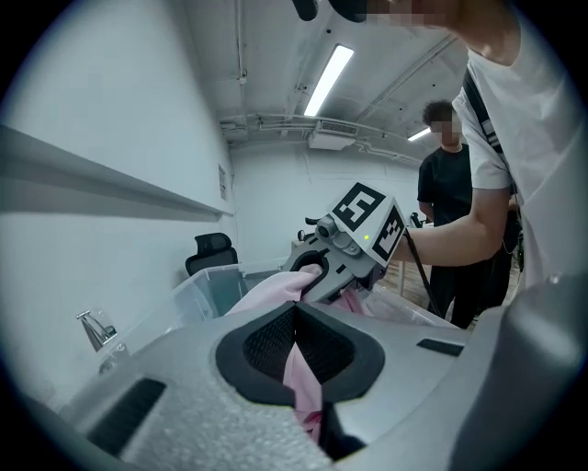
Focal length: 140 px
Of the spot at x=372, y=183 and the spot at x=209, y=163, the one in front from the camera's view is the spot at x=209, y=163.
The z-distance from the camera to the spot at x=254, y=246 is 8.8 feet.
Between the spot at x=249, y=273 and the spot at x=390, y=167, the one that comes first in depth is the spot at x=249, y=273.
Measured from the camera, the spot at x=318, y=155 is 9.5 feet away.
The depth of the spot at x=237, y=272 is 1.5 feet.
As the crow flies, the spot at x=254, y=246 to the spot at x=318, y=155 is 8.1 feet.
The spot at x=209, y=163 and the spot at x=372, y=183 are 11.9 feet apart.
The spot at x=249, y=273 and the spot at x=390, y=167 are 15.3 feet apart.
